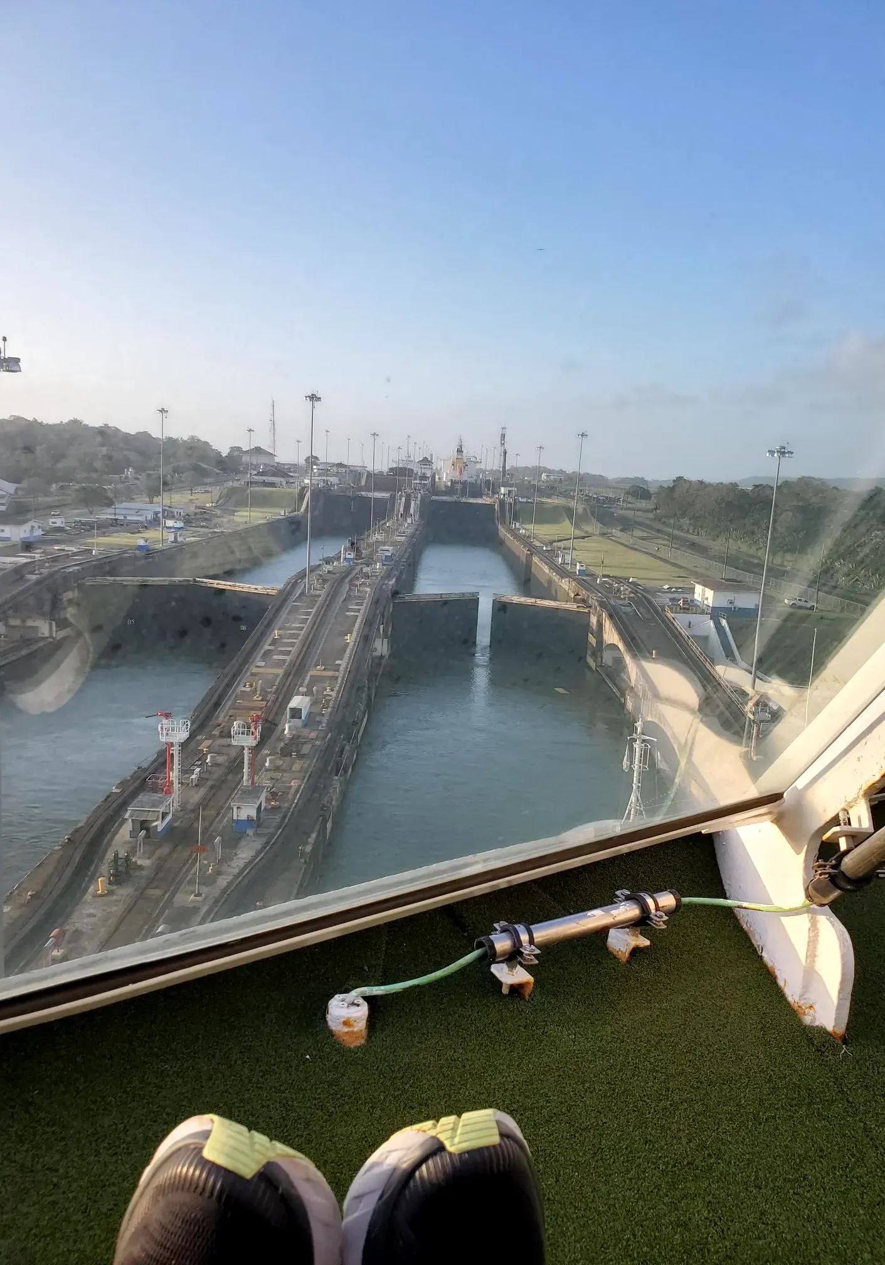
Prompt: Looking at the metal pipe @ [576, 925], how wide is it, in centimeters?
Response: 2.6cm

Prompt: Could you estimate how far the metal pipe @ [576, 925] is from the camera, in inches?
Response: 44.1in

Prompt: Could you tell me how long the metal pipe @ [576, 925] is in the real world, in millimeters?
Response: 228mm

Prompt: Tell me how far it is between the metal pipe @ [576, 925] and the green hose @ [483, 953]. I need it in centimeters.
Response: 11.5cm

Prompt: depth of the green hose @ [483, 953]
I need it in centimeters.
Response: 107.2cm

